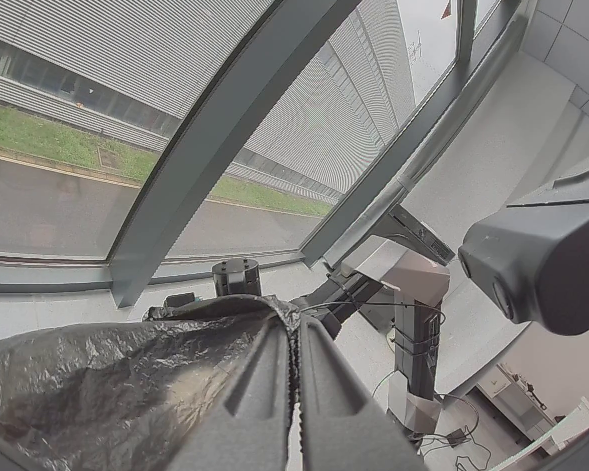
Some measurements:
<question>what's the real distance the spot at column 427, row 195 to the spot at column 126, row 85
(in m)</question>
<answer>roughly 2.334 metres</answer>
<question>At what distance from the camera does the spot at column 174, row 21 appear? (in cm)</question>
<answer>roughly 38.1 centimetres</answer>
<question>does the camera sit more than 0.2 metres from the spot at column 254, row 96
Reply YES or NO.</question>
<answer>YES</answer>
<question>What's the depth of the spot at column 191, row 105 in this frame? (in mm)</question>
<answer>roughly 570 millimetres</answer>
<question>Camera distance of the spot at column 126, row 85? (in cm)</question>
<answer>roughly 42.7 centimetres</answer>
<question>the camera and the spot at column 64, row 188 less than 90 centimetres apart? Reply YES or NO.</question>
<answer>YES</answer>
